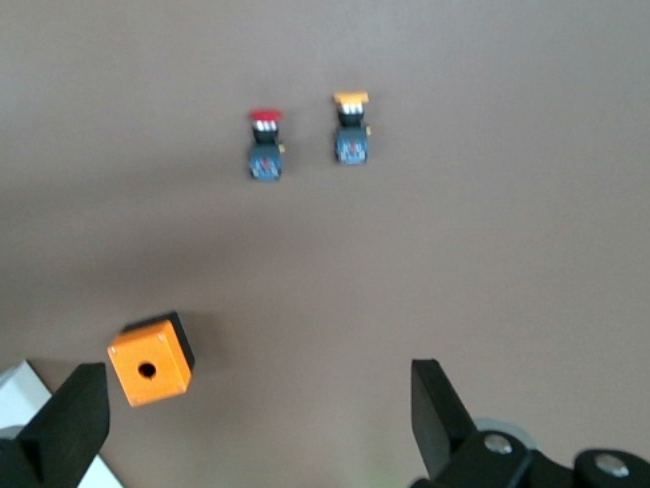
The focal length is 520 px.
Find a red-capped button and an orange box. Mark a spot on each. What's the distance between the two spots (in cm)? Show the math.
Red-capped button: at (265, 143), depth ≈ 59.9 cm
Orange box: at (151, 360), depth ≈ 60.0 cm
Gap across the image ≈ 28.7 cm
Depth gap = 60.0 − 59.9 = 0.1 cm
Distance = √(gap across the image² + depth gap²) = √(28.7² + 0.1²) = 28.7 cm
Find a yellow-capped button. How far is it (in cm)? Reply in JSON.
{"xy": [353, 131], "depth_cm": 58.2}
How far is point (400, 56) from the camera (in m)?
0.590
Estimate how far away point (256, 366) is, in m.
0.667
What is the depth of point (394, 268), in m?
0.640
